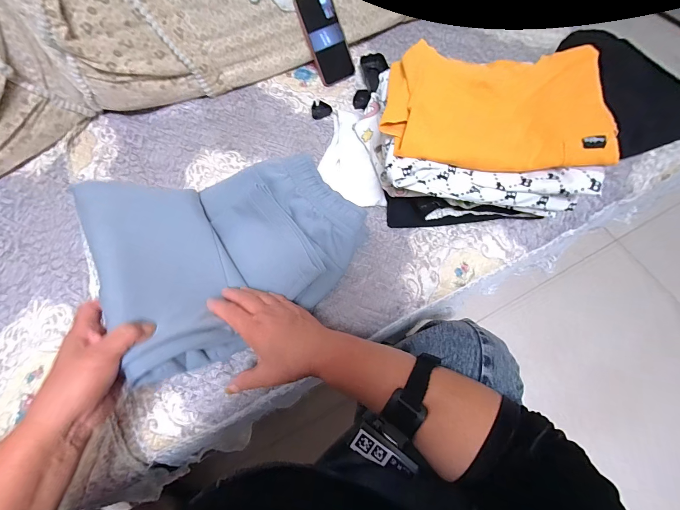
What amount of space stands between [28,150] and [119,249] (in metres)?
0.37

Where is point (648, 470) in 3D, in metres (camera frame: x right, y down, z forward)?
(0.669, 0.468, 0.663)

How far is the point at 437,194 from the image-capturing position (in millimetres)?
411

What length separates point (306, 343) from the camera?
1.091 feet

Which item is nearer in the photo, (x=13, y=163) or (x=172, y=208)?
(x=172, y=208)

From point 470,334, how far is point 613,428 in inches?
27.38

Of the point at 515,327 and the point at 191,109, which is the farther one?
the point at 515,327

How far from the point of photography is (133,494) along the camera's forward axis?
1.533 ft

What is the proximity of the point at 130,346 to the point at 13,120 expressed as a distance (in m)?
0.51

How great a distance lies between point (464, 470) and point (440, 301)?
0.787 ft

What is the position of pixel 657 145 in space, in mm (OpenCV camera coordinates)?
(523, -181, 504)

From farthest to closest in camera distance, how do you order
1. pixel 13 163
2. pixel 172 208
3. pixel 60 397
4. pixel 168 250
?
pixel 13 163 → pixel 172 208 → pixel 168 250 → pixel 60 397

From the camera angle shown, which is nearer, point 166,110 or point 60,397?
point 60,397

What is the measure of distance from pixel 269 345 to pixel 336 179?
0.30 m

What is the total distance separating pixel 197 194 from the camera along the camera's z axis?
515mm

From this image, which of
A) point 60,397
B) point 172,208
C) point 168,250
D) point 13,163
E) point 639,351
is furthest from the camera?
point 639,351

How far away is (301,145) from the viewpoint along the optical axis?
1.871ft

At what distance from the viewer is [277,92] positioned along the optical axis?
62.0 centimetres

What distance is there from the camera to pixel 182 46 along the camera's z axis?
20.79 inches

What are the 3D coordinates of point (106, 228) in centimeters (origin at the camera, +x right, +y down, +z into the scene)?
(-31.1, -3.5, 40.7)

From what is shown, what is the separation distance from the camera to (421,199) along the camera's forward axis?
451 millimetres

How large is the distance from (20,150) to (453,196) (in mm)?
741

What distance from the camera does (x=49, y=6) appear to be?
1.433 feet
